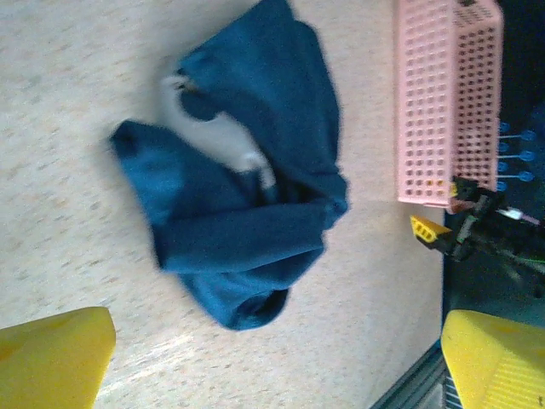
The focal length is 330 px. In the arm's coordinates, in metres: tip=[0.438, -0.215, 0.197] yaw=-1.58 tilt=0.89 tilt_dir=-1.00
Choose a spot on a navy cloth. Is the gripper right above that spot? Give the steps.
Navy cloth: pixel (239, 242)
Where the gripper would land: (85, 248)
Offset right in the picture ~ 0.076 m
Offset up in the picture ~ 0.004 m
Picture right, in the arm's axes = (cos(yaw), sin(yaw)) = (cos(-1.58), sin(-1.58)) = (-0.009, -1.000)
Picture up, in the arm's axes = (-sin(yaw), cos(yaw)) = (1.000, -0.009)
Move = offset right * picture right + offset up * picture up = 0.076 * (-0.009, -1.000) + 0.004 * (1.000, -0.009) = (0.003, -0.076) m
Target = tip + move = (0.438, -0.215) + (0.003, -0.076) = (0.441, -0.291) m
Distance to move = sqrt(0.003**2 + (-0.076)**2) = 0.076 m
Lined up (within 0.02 m)? 0.076 >= 0.02, so no
